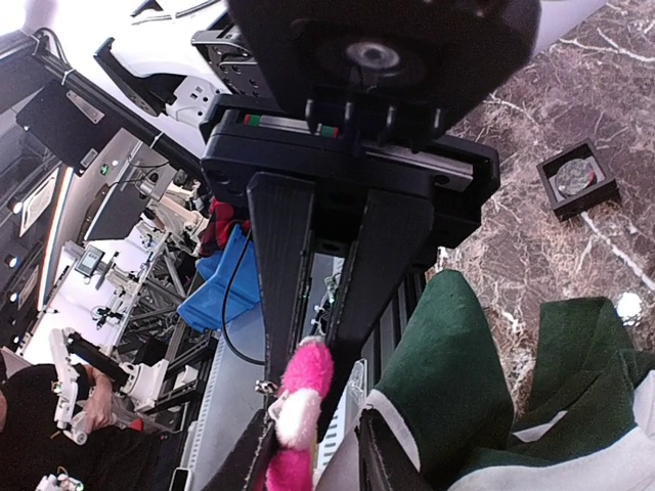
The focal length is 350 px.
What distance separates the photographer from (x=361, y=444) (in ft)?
0.291

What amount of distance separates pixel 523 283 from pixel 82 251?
365.5 cm

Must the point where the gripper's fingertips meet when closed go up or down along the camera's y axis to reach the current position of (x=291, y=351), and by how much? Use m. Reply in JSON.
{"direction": "up", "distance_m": 0.022}

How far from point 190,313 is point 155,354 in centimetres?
279.1

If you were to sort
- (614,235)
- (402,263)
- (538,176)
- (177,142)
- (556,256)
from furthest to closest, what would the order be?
(177,142)
(538,176)
(556,256)
(614,235)
(402,263)

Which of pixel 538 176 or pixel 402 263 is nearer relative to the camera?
pixel 402 263

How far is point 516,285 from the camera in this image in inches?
11.31

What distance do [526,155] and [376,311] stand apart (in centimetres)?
37.0

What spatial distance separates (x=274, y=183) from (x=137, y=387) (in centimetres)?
96.1

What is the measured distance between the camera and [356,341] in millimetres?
97

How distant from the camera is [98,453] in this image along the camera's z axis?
2.263ft

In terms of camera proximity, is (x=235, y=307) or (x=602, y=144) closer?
(x=602, y=144)

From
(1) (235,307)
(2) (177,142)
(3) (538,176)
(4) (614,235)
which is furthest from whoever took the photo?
(1) (235,307)

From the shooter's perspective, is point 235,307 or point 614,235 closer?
point 614,235

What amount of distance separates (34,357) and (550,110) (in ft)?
11.178

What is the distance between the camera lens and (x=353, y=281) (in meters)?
0.096

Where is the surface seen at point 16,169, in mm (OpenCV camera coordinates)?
(-3878, -988, 3273)

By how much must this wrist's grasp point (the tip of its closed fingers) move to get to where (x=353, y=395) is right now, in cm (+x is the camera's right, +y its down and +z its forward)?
(3.9, 11.5, 27.3)

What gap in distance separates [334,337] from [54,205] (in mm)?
5249

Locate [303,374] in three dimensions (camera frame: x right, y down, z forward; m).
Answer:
(-0.004, 0.034, 0.088)

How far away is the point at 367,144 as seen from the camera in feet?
0.346

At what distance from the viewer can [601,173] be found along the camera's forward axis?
0.813ft

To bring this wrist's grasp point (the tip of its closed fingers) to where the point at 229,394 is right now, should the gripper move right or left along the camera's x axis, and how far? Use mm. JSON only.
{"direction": "left", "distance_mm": 160}

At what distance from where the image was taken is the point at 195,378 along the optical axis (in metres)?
0.756

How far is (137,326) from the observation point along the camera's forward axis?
3.176m

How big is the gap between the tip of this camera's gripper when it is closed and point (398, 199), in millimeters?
69

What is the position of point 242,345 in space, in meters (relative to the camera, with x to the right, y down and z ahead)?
(-0.149, 0.193, 0.655)
